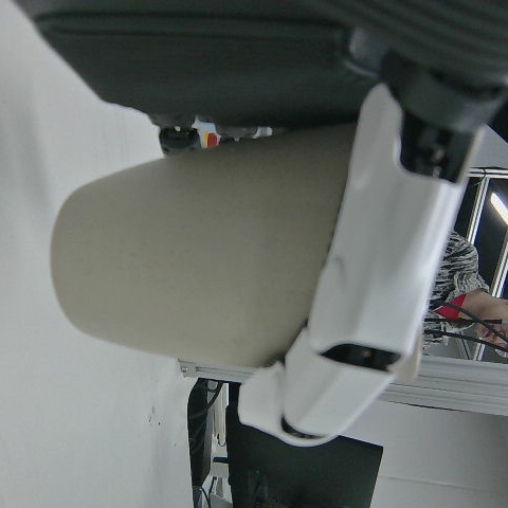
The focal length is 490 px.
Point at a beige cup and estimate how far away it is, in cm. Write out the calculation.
Pixel: (202, 255)
Edge pixels: (194, 152), (233, 365)
Size in pixels = √((233 − 194)² + (365 − 152)²) = 217 px
Real size ≈ 5.5 cm
Distance = focal length × real size / size in pixels = 490 × 5.5 / 217 = 12.4 cm
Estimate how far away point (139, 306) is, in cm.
12.4
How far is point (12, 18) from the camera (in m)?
0.281
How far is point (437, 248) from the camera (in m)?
0.080
